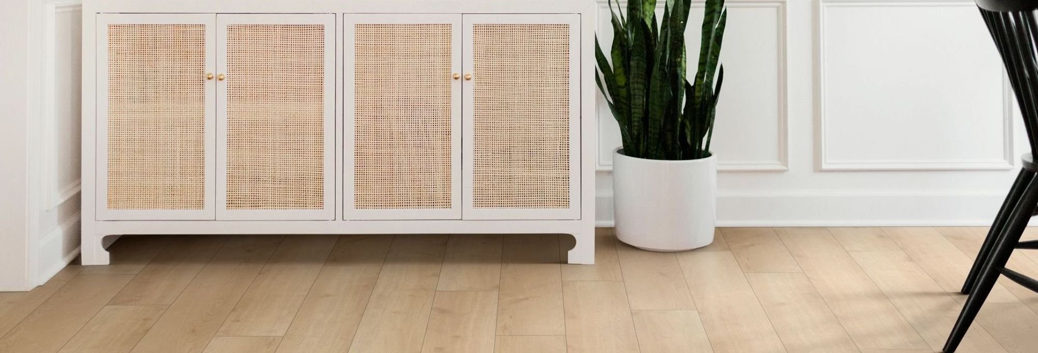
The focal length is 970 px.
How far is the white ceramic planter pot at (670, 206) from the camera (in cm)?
274.4
